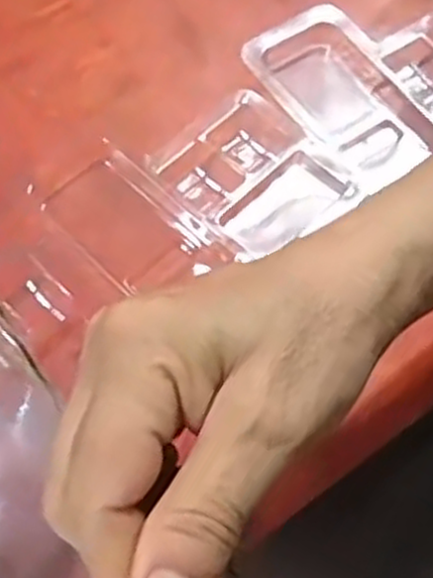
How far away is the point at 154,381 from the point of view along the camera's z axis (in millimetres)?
189

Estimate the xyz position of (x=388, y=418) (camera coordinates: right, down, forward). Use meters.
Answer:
(0.076, 0.057, 0.355)

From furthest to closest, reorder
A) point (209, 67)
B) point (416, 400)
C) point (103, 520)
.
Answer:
point (209, 67) > point (416, 400) > point (103, 520)

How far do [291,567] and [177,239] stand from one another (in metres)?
0.26

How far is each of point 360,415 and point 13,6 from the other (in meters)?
0.29

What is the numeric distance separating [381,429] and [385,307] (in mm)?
145

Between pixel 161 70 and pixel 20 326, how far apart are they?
161mm

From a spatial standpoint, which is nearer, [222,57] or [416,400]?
[416,400]

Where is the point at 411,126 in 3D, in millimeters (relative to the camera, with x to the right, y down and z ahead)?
(101, -85, 402)

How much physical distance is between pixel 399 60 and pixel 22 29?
209mm

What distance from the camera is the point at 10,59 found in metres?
0.41

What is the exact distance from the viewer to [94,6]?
427 mm

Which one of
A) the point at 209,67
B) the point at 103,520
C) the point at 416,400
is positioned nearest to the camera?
the point at 103,520

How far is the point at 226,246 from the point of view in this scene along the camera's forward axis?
14.75 inches

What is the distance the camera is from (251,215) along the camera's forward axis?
0.38 m

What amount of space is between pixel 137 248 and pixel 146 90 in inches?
3.78

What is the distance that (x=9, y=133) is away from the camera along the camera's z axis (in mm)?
392

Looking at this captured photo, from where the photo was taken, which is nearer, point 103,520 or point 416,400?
point 103,520

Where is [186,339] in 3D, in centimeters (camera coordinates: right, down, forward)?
(-0.7, 1.2, 19.0)

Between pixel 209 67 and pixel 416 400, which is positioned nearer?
pixel 416 400

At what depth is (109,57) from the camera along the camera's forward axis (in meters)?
0.42

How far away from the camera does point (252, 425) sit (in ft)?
0.61

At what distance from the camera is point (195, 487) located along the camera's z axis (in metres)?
0.19
